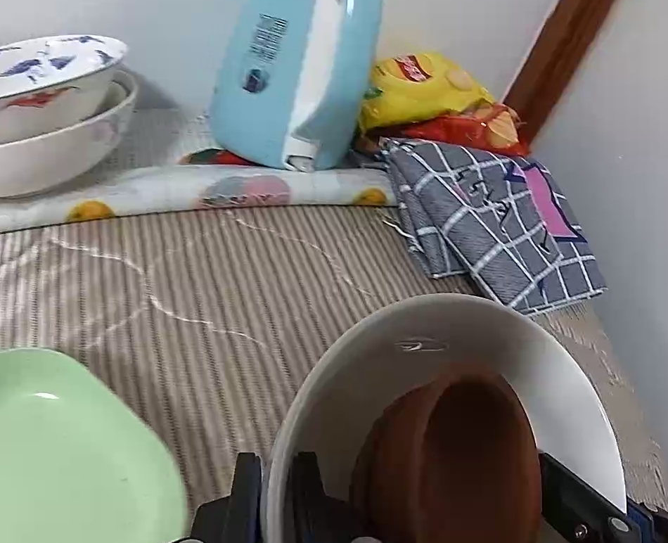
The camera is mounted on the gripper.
Between the spot at pixel (392, 375) and the spot at pixel (408, 20), the object deeper in the scene is the spot at pixel (408, 20).
The distance of the spot at pixel (557, 212) from the spot at pixel (533, 84) is about 27.4 cm.
The camera sees the spot at pixel (126, 297) at a depth of 26.5 cm.
